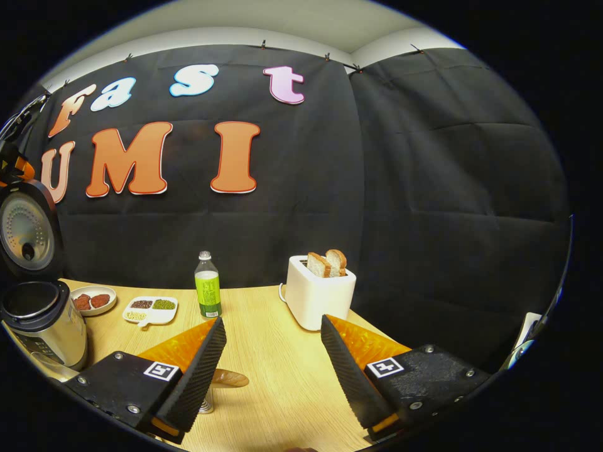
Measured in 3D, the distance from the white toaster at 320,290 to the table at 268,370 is 20.5 cm.
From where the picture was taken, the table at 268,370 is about 27.2 cm away.
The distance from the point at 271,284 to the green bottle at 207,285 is 32.3 cm.
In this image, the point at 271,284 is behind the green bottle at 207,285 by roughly 29.2 cm.
